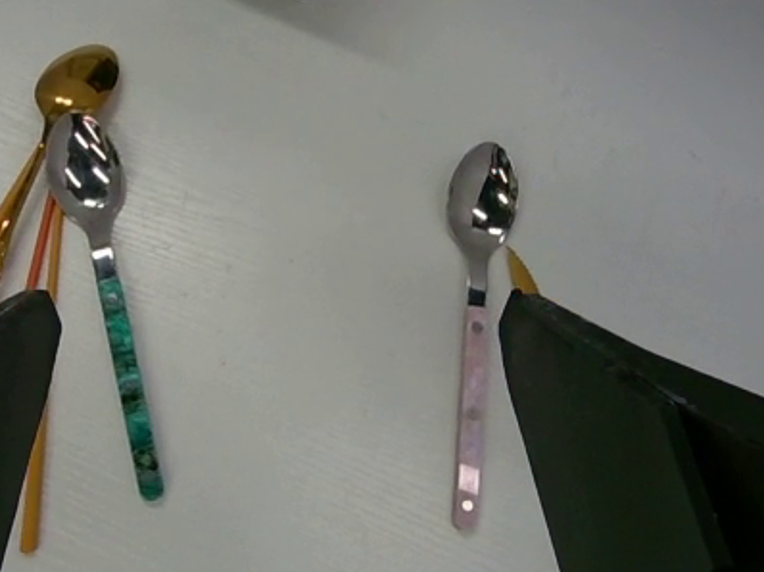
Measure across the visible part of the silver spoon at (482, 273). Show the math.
Physical size ≈ 17.3 cm
Edges: (482, 144), (482, 459)
Apparent size = 459 − 144 = 315 px
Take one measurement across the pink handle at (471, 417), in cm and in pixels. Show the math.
Physical size ≈ 11.5 cm
Edges: (465, 530), (478, 308)
Apparent size = √((478 − 465)² + (530 − 308)²) = 222 px
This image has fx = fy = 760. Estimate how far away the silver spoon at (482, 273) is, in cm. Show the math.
Distance = focal length × physical size ÷ apparent size = 760 × 17.3 ÷ 315 = 41.7 cm
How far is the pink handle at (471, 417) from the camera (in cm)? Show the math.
Distance = focal length × physical size ÷ apparent size = 760 × 11.5 ÷ 222 = 39.4 cm
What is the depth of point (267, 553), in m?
0.372
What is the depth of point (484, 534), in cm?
38.2
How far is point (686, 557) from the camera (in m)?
0.080
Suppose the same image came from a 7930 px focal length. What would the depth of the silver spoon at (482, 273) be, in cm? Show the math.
Distance = focal length × physical size ÷ apparent size = 7930 × 17.3 ÷ 315 = 435.5 cm
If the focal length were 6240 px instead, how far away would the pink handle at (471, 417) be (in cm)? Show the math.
Distance = focal length × physical size ÷ apparent size = 6240 × 11.5 ÷ 222 = 323.2 cm
